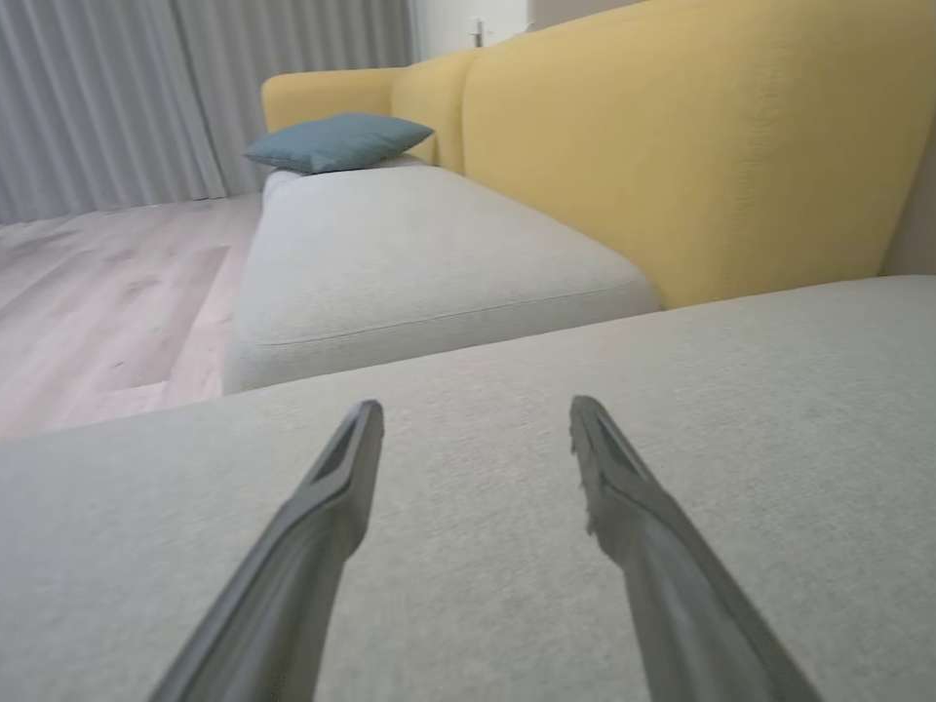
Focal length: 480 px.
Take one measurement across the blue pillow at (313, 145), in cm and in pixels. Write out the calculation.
Physical size ~ 66.4 cm
Edge pixels: (244, 154), (432, 131)
Size in pixels = sqrt((432 - 244)**2 + (154 - 131)**2) = 189 px
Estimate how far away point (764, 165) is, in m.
0.538
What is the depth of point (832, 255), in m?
0.612
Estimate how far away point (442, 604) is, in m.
0.192
